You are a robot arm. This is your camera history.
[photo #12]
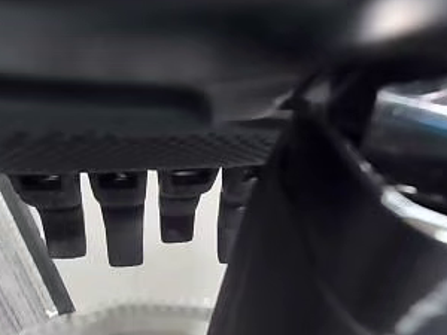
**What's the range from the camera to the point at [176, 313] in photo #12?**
That's 148 mm.

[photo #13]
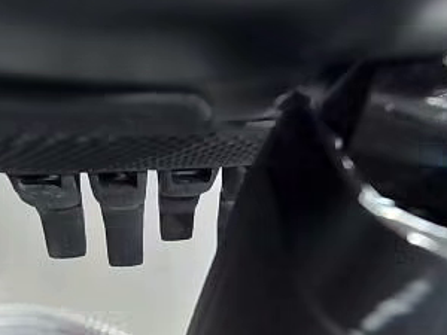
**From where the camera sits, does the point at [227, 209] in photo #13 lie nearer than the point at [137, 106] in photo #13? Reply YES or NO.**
NO

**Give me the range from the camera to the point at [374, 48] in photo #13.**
Depth: 61 mm.

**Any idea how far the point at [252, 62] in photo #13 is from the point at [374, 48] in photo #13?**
It comes to 15 mm.

